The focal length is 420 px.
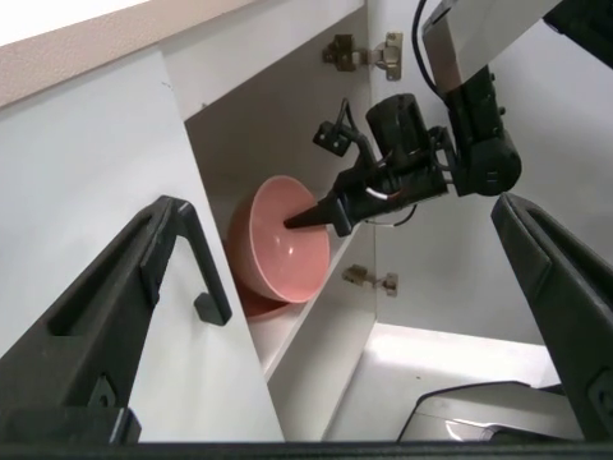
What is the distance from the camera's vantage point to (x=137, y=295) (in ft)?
0.326

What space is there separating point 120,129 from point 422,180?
35.3cm

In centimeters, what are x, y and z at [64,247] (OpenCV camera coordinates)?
(-10.6, 0.8, 18.2)

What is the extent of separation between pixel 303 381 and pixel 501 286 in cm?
38.7

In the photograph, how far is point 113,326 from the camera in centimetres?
8.6

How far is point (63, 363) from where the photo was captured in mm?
73

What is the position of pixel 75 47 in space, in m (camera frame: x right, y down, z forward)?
(-0.093, -0.073, 0.168)

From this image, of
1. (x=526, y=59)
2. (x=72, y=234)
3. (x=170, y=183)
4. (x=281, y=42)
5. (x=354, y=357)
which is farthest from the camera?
(x=354, y=357)

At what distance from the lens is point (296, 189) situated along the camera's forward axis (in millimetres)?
551

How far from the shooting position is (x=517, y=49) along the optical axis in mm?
510

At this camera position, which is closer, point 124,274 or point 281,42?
point 124,274

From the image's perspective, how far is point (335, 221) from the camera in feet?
1.677

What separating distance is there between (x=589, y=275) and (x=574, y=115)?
0.548 metres

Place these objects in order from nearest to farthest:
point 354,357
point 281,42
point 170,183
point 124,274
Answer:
point 124,274 → point 170,183 → point 281,42 → point 354,357

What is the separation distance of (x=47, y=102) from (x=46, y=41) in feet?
0.074

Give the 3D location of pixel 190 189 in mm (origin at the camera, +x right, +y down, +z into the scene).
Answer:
(-70, -24, 252)

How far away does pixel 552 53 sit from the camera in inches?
19.83

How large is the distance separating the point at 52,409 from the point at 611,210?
71.4 cm

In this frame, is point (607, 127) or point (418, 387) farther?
point (418, 387)

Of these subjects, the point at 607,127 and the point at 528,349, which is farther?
the point at 528,349

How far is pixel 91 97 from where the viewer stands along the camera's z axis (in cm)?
18.2

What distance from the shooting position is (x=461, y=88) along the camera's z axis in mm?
405

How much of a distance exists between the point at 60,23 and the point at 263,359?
376 mm
